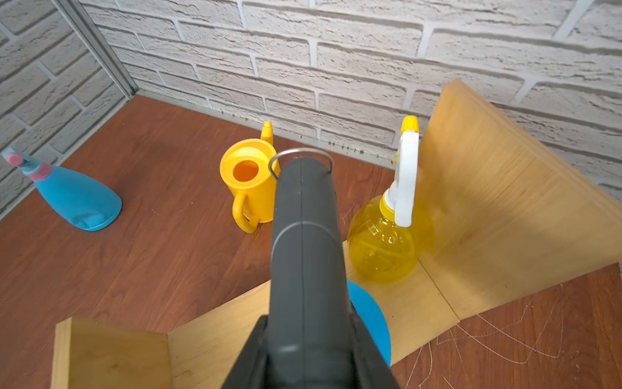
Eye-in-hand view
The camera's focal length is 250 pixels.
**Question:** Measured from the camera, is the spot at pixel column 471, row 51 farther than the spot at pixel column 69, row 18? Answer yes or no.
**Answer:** no

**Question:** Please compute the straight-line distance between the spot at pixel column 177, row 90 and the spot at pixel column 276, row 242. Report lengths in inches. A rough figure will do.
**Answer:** 30in

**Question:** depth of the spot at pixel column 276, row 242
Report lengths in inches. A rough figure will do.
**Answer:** 4in

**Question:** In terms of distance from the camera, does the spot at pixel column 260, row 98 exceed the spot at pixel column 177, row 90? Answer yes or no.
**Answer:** no

